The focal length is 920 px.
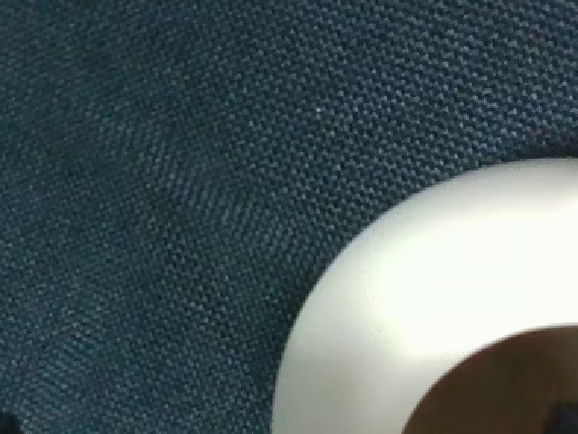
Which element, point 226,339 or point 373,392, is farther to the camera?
point 226,339

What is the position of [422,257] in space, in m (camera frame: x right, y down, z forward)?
(0.019, 0.006, 0.131)

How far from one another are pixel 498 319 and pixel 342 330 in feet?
0.076

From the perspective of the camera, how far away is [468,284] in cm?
12.8

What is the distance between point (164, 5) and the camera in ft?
0.593

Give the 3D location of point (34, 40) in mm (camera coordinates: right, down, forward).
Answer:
(-51, -36, 185)

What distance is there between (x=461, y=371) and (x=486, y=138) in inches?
2.33

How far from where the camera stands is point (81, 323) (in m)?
0.190

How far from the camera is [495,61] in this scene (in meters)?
0.173

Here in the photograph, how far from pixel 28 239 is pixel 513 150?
0.099 meters

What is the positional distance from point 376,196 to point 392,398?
0.182 feet

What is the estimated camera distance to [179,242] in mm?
185

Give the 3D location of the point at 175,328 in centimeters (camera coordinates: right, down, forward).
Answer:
(-2.3, 2.3, 18.7)

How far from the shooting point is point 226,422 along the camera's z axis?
0.187 m

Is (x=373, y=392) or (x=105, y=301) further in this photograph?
(x=105, y=301)

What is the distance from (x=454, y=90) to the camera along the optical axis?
0.175 meters

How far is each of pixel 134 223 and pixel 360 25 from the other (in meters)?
0.060

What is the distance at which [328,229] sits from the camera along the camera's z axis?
180 mm

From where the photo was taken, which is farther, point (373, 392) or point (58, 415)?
point (58, 415)

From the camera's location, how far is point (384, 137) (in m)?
0.178
